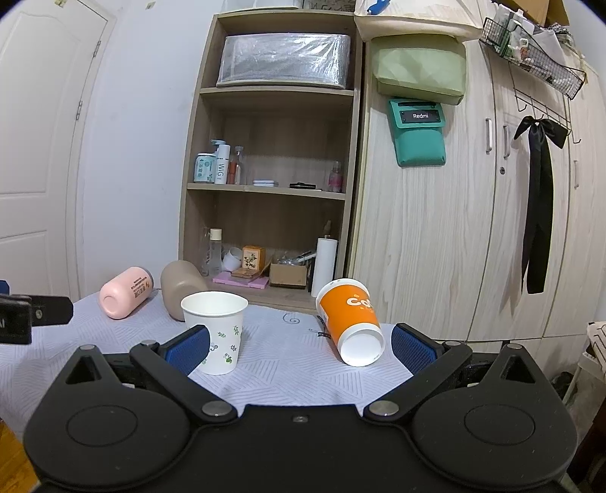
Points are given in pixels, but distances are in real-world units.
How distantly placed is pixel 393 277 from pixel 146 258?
1087mm

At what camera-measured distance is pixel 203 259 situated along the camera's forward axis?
94.2 centimetres

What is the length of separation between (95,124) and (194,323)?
1481 mm

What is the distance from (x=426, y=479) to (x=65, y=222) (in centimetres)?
161.3

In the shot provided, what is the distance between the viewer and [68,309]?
0.138 meters

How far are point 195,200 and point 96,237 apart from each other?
0.820 meters

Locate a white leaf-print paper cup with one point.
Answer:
[214, 332]

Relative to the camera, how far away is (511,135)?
580mm

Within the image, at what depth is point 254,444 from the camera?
1.85 inches

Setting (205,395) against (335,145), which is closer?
(205,395)

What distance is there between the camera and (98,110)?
1049 mm

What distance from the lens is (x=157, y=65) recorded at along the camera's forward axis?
100.1 cm

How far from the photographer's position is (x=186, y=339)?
0.361 ft

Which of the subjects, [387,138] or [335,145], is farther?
[335,145]

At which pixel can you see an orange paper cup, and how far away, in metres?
[350, 322], 0.345 metres

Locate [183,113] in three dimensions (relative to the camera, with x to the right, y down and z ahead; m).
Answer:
(-0.512, -0.663, 1.052)

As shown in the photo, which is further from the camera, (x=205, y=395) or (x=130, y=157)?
(x=130, y=157)

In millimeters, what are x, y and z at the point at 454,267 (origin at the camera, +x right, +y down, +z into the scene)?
(415, 12, 673)

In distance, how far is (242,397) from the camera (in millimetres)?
258
